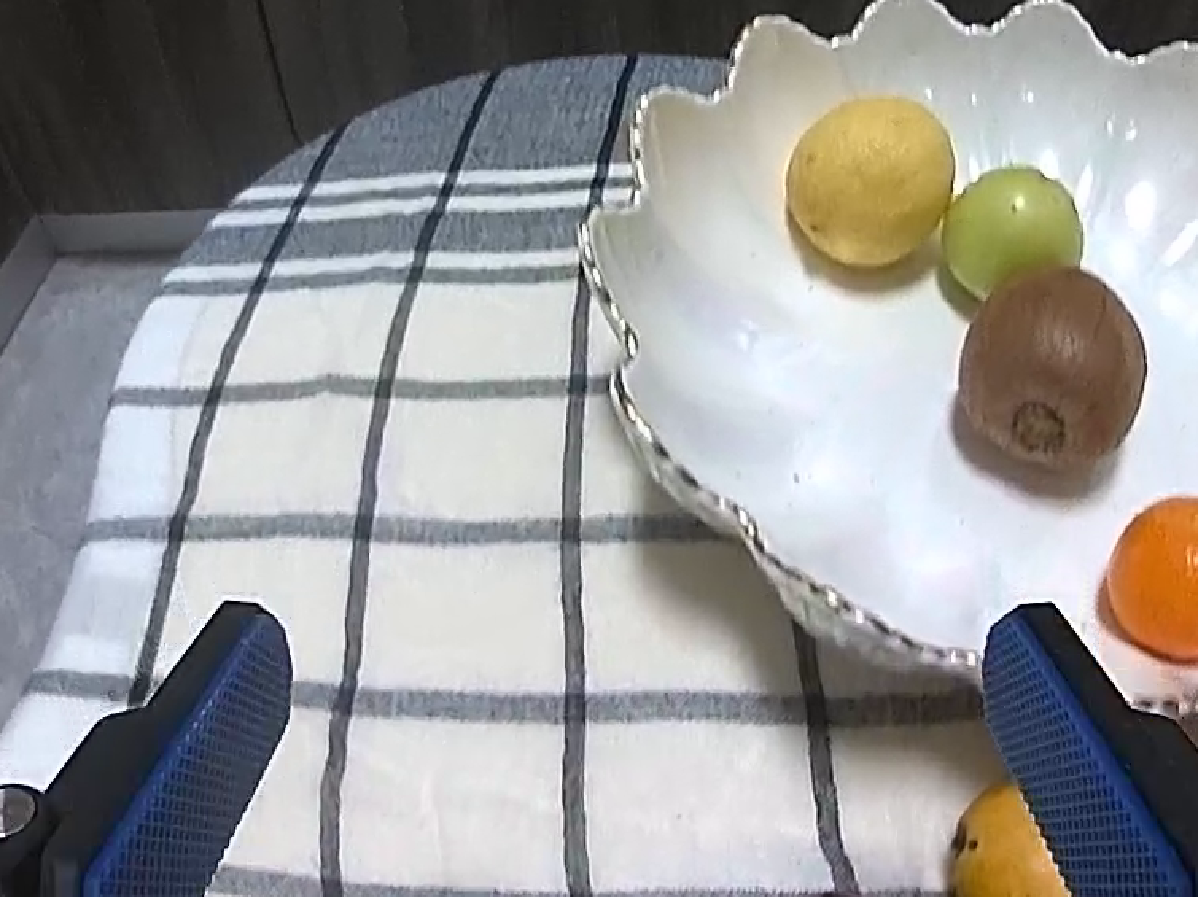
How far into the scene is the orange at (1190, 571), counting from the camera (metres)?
Its depth is about 0.211 metres.
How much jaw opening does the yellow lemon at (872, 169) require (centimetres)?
Approximately 5.5 centimetres.
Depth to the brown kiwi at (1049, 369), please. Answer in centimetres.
24.6 centimetres.
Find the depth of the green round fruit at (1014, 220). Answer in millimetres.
It's roughly 289 millimetres from the lens.
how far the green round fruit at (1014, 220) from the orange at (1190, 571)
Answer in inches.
About 4.9 inches apart.
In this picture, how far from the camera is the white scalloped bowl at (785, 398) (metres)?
Estimated at 0.297 metres.
